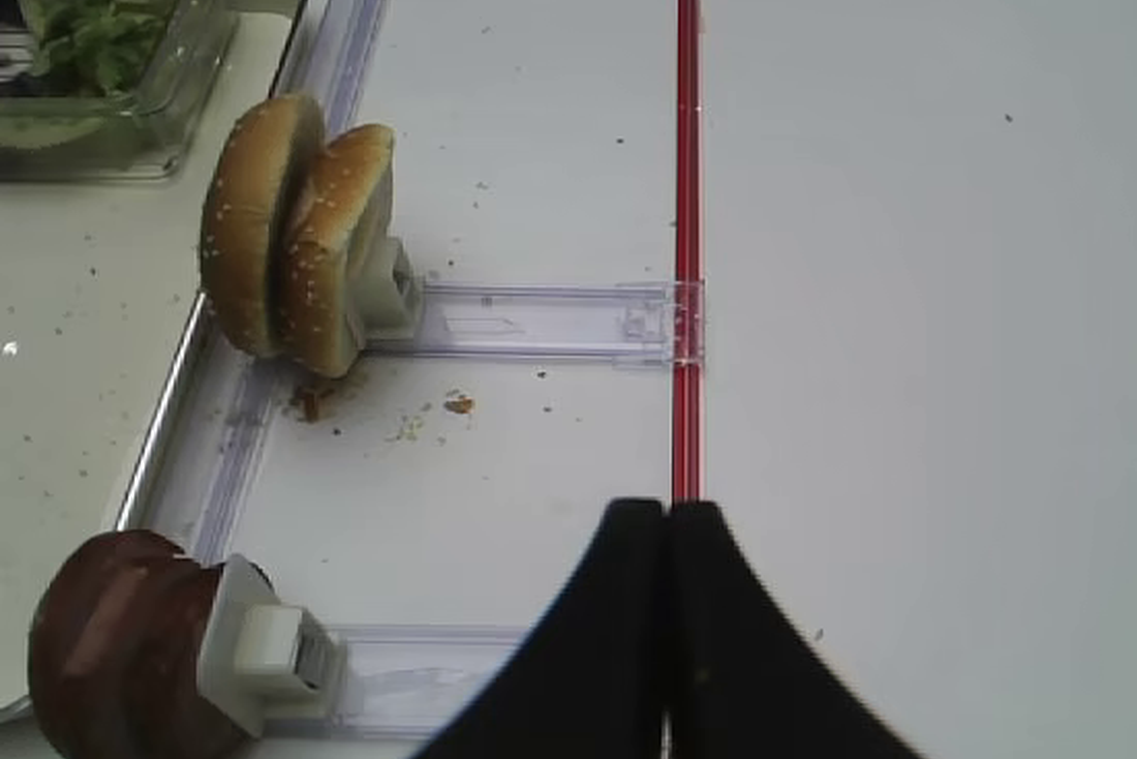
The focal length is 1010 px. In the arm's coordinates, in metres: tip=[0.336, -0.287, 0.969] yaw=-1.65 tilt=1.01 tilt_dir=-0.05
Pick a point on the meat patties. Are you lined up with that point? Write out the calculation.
Meat patties: at (116, 683)
Going straight down, the gripper lands: below the image
Gap right in the image ≈ -0.140 m
Gap up in the image ≈ 0.028 m
Image right, in the arm's axes = (cos(yaw), sin(yaw)) = (cos(-1.65), sin(-1.65)) = (-0.079, -0.997)
Image up, in the arm's axes = (-sin(yaw), cos(yaw)) = (0.997, -0.079)
Move = gap right × image right + gap up × image up = -0.140 × (-0.079, -0.997) + 0.028 × (0.997, -0.079) = (0.039, 0.137) m
Target = tip + move = (0.336, -0.287) + (0.039, 0.137) = (0.375, -0.150) m
Distance to move = √(0.039² + 0.137²) = 0.142 m
Lined up (within 0.02 m)? 0.142 ≥ 0.02, so no
